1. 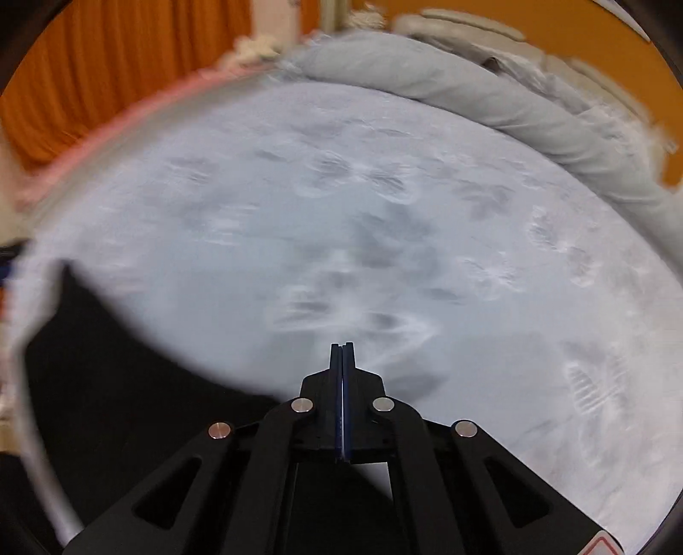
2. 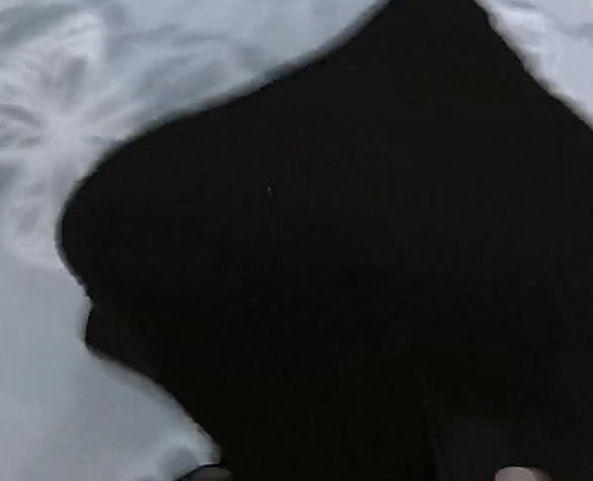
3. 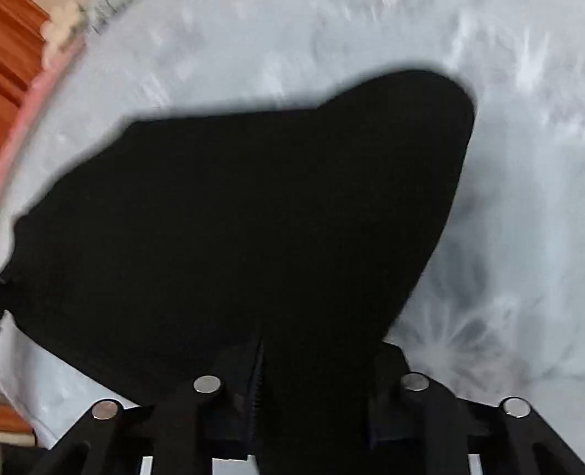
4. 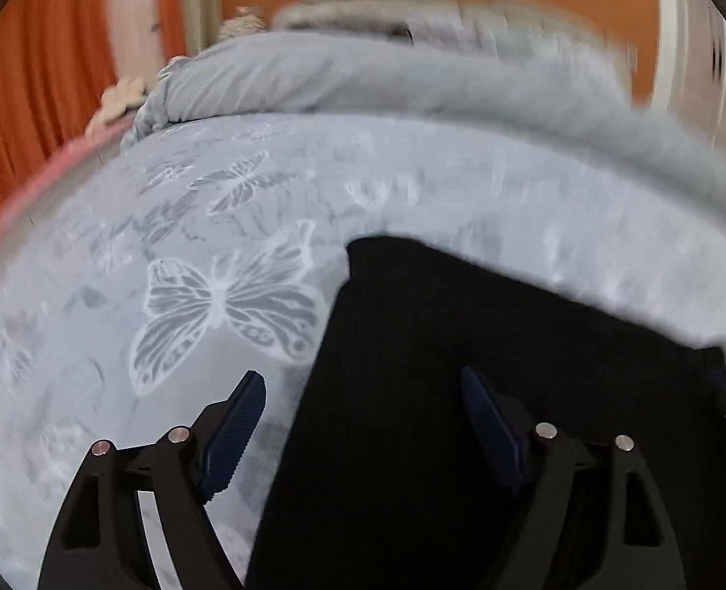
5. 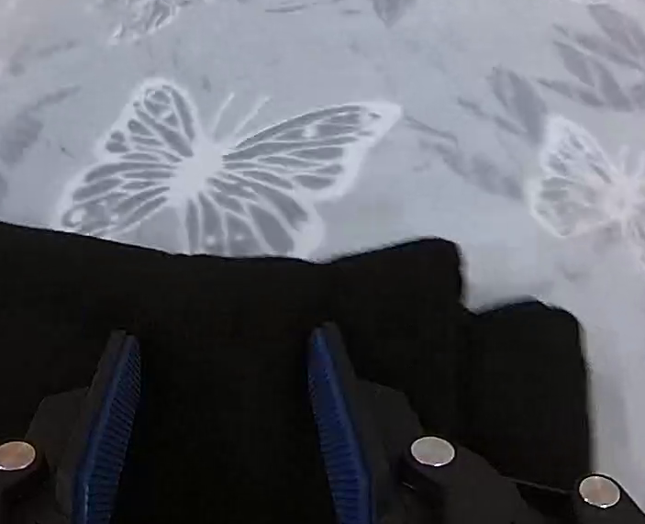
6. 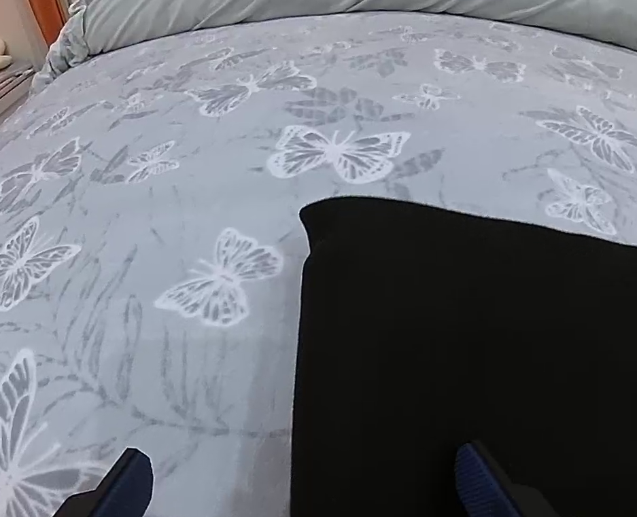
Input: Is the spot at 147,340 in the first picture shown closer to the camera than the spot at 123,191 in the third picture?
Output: Yes.
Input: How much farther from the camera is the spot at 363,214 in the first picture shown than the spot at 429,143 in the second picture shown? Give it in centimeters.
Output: 9.4
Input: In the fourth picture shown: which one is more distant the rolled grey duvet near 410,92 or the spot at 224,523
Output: rolled grey duvet near 410,92
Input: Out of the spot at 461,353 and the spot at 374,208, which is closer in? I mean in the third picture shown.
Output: spot at 461,353
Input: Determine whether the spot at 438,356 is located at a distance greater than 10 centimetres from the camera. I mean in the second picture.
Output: Yes.
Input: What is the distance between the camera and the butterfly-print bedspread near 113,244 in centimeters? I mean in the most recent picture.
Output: 28.3
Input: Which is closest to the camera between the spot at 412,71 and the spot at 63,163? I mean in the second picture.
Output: spot at 63,163
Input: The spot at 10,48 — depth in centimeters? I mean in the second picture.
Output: 13.7
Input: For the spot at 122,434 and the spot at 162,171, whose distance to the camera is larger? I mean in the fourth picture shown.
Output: spot at 162,171
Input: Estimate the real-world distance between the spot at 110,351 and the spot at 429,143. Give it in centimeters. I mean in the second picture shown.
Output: 11.2
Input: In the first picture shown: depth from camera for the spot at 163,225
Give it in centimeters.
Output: 25.9
